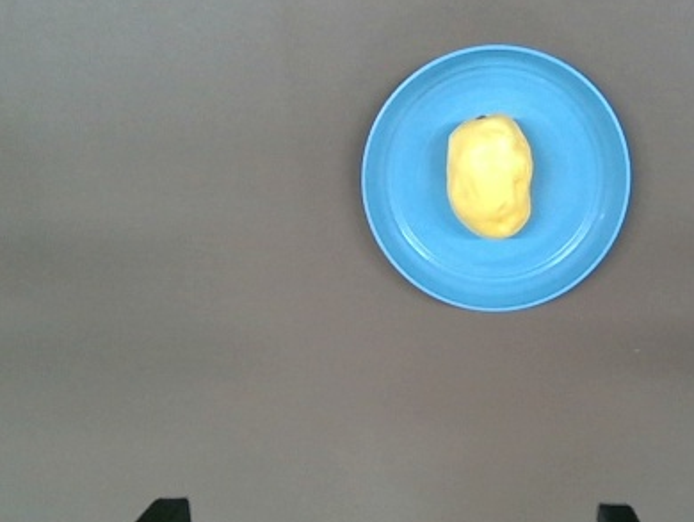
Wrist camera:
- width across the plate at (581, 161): 20 cm.
